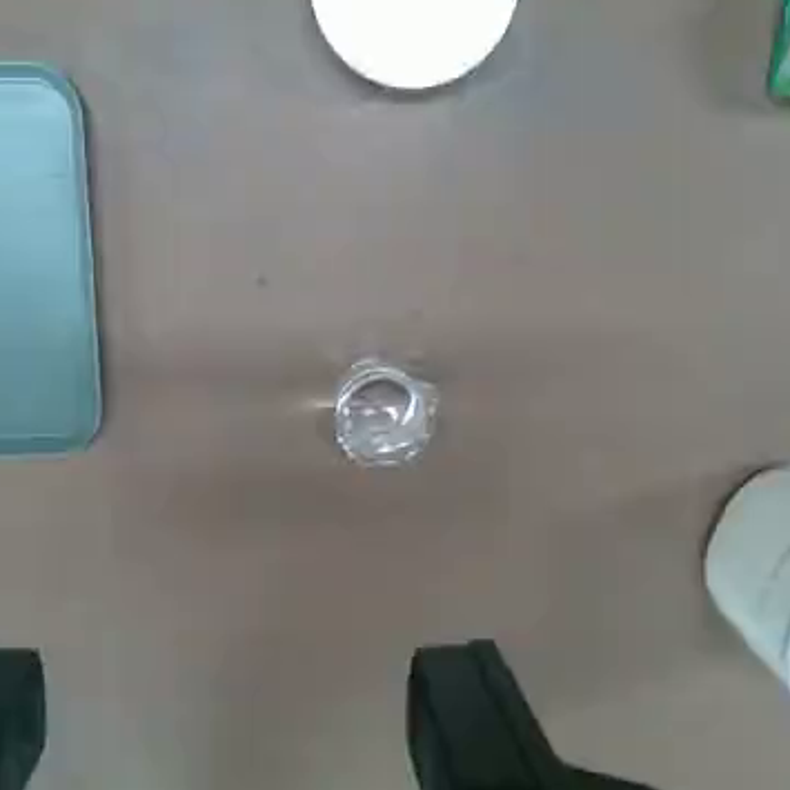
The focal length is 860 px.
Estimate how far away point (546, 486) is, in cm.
60.5
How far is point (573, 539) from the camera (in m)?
0.614
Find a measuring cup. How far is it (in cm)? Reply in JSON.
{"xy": [381, 417], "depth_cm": 58.8}
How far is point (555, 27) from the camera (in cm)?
53.3
